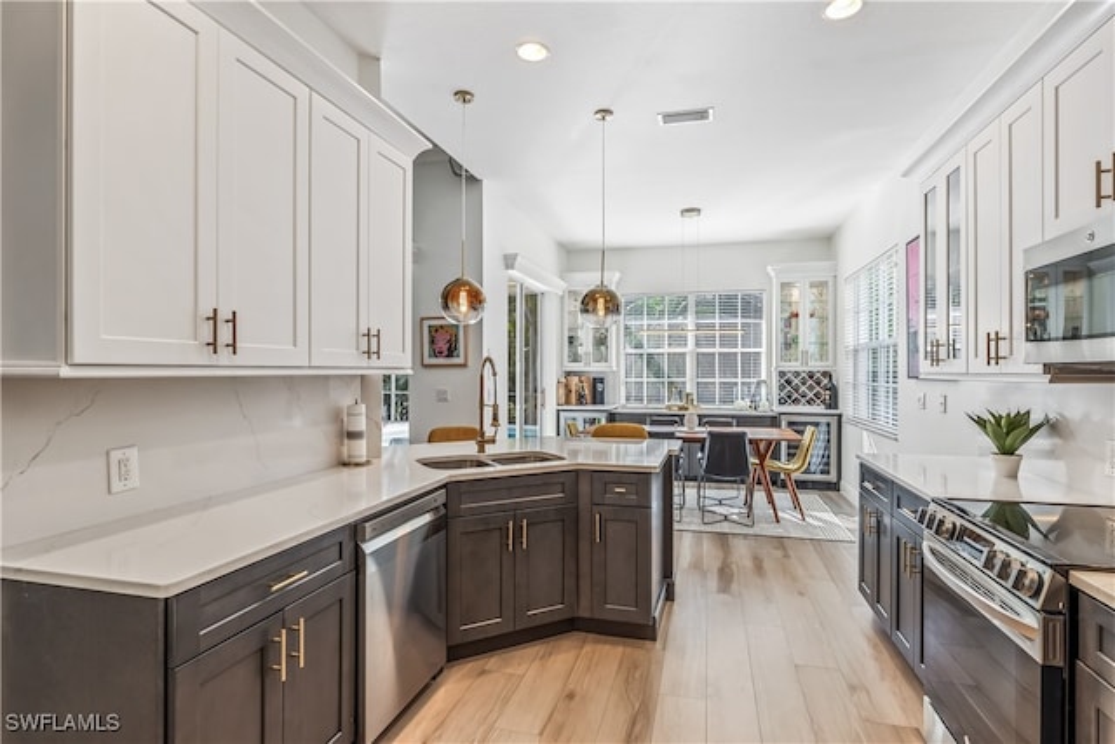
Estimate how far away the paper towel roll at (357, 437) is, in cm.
277.5
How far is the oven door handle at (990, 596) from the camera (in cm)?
168.0
